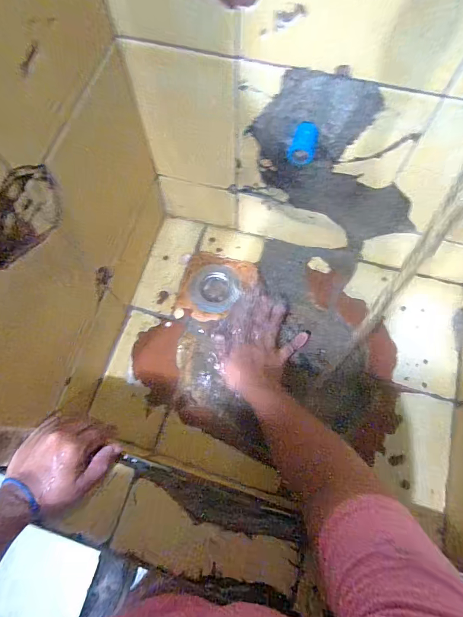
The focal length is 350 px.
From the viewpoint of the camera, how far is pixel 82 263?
40.9cm

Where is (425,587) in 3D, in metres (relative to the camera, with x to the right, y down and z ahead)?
(0.116, 0.166, 0.209)

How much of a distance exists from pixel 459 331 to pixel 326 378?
21.7cm

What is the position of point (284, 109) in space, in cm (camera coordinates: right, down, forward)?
(5.7, -21.3, 38.5)

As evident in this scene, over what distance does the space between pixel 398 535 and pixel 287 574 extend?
16.2 centimetres

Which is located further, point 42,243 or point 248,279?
point 248,279

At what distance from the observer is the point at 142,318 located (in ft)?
1.868

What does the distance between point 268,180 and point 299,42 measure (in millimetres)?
180

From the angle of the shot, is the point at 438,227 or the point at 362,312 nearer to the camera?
the point at 438,227

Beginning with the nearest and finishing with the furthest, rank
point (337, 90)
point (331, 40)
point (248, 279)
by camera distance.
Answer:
point (331, 40) → point (337, 90) → point (248, 279)

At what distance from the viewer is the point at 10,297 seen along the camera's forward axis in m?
0.314

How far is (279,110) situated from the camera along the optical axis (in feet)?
1.272

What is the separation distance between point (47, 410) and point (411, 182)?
508 mm

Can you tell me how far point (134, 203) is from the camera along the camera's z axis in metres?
0.498

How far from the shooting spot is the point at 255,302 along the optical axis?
56.2 cm

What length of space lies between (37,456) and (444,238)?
0.576 meters

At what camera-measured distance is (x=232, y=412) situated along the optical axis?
0.509 metres

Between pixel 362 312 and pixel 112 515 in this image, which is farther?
pixel 362 312

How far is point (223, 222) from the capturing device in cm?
61.4

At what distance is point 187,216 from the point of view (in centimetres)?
63.1

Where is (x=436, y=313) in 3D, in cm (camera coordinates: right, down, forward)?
(32.0, 0.9, 55.7)

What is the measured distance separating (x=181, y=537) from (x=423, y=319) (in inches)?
18.10

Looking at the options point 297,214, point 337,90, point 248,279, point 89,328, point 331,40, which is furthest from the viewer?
point 248,279
